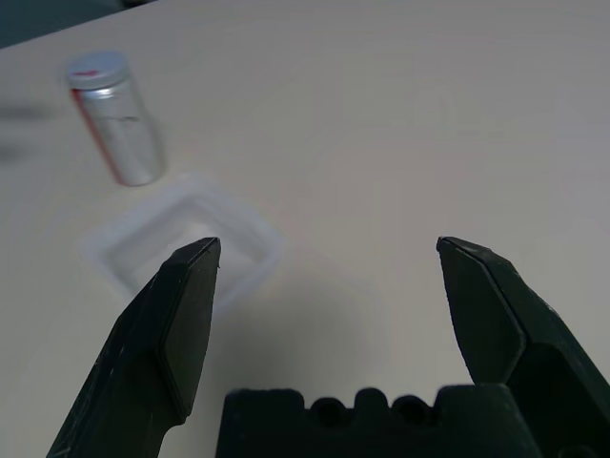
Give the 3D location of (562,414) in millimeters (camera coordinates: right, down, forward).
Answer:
(51, 35, 71)

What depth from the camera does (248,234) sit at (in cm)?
31.5

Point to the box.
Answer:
(180, 243)

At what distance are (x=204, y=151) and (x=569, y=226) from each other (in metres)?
0.349

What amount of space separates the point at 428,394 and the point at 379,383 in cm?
3.0

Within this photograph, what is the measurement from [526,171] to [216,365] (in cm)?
33.2

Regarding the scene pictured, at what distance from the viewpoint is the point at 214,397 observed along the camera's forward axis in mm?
233

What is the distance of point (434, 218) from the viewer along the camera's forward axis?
32.4 cm

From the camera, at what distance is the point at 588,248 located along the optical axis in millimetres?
290

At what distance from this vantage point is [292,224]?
0.323 m

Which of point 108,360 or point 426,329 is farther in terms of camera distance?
point 426,329

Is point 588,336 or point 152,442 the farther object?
point 588,336

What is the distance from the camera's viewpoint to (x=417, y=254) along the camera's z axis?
0.973 feet

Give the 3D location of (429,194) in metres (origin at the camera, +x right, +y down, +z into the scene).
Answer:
(0.121, -0.031, 0.344)

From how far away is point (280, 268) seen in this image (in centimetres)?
29.5

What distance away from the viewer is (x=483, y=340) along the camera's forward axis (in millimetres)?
94

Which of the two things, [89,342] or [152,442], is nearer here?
[152,442]

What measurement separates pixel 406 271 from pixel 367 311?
0.154ft
